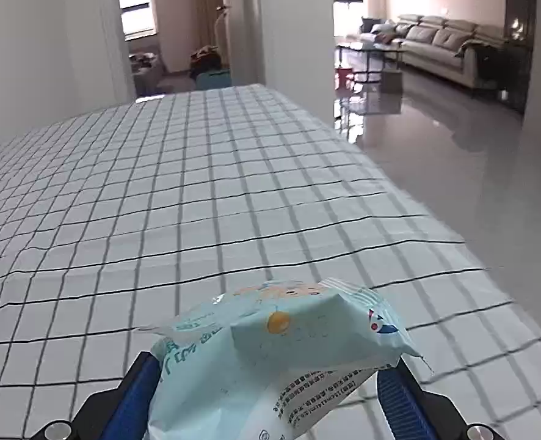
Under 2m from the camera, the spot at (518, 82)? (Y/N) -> N
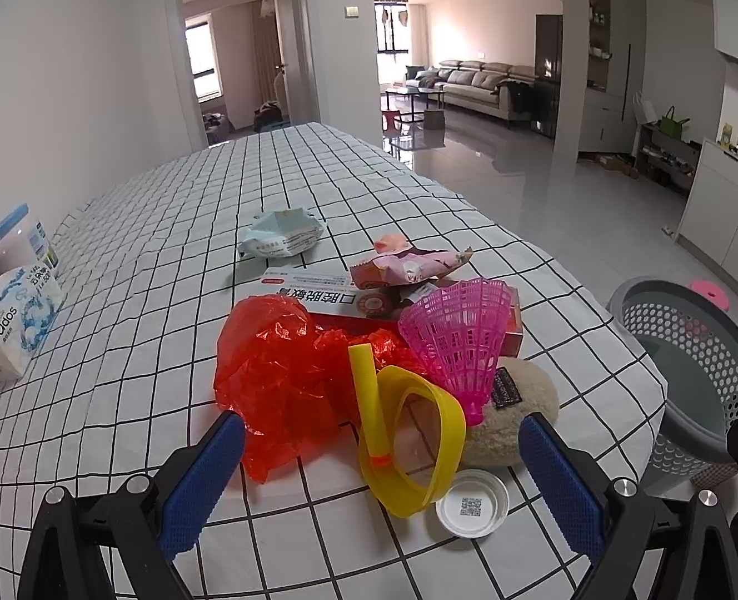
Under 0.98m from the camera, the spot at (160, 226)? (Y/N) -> Y
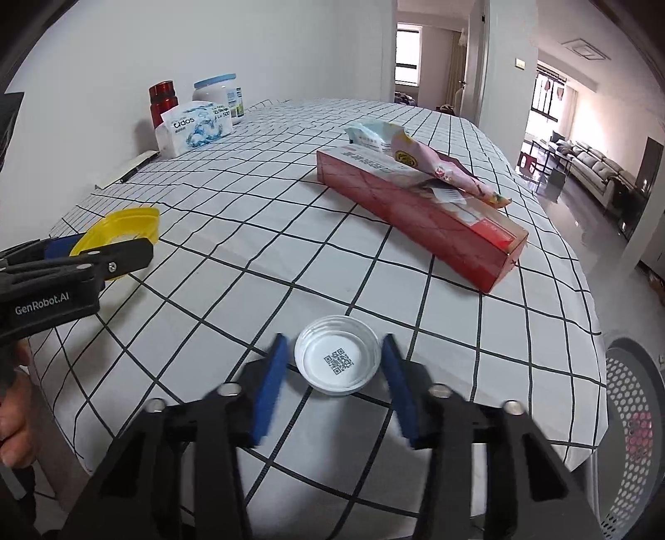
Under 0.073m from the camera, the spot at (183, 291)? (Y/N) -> N
